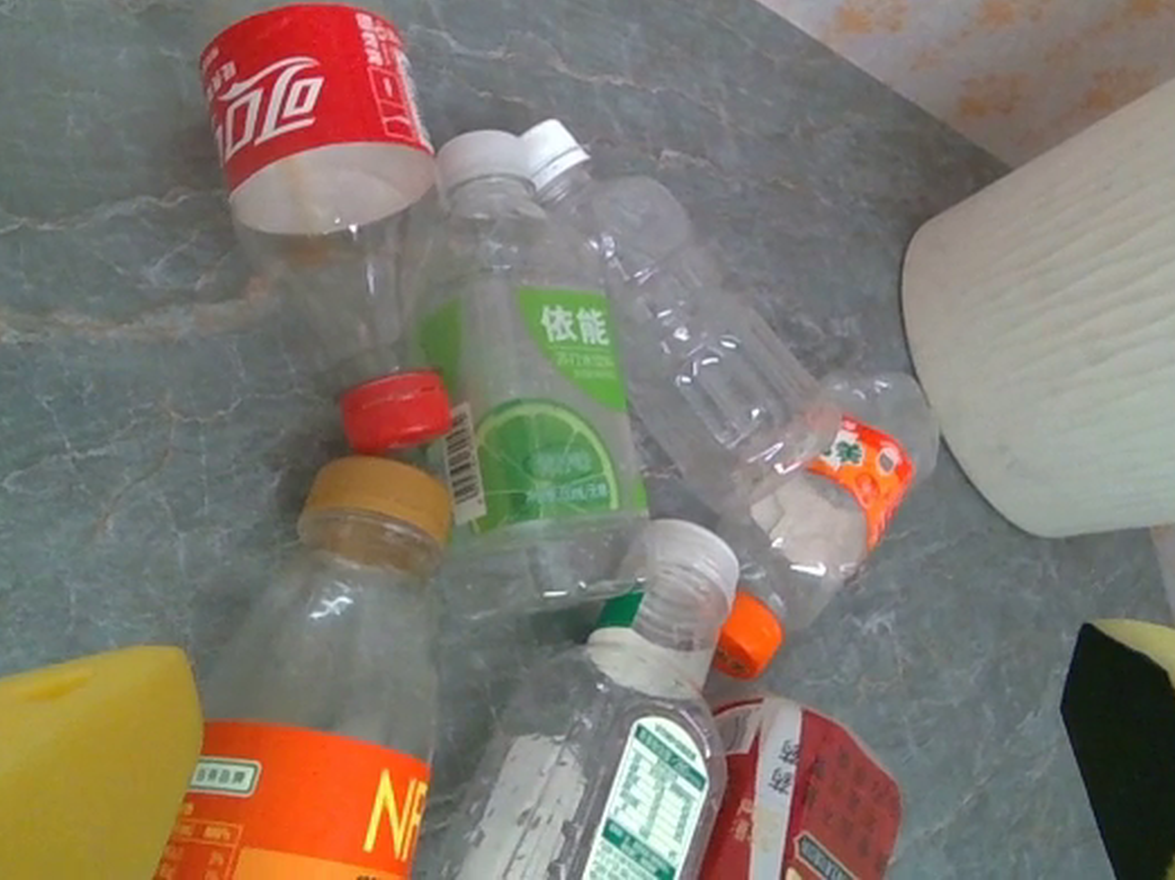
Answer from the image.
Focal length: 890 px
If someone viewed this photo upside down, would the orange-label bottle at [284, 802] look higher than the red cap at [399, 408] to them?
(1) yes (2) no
(1)
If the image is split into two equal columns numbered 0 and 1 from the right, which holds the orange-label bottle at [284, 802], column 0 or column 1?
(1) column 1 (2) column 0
(1)
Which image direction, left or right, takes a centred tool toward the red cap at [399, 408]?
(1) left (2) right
(1)
